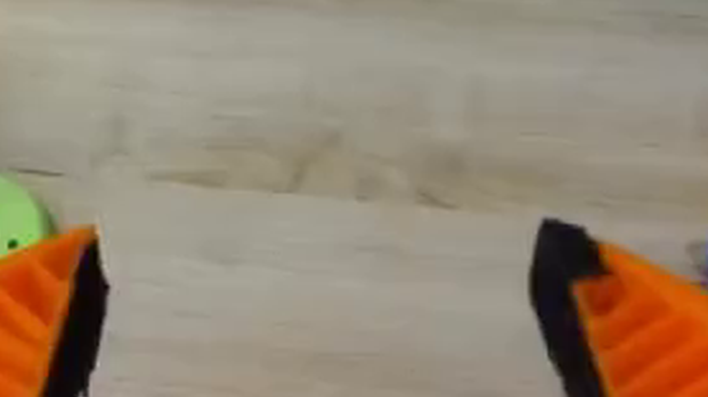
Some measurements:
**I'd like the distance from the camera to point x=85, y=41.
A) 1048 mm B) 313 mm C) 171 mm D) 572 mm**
D

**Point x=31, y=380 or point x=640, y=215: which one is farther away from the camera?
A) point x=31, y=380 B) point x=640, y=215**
B

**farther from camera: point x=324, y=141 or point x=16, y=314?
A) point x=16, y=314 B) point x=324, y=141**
B

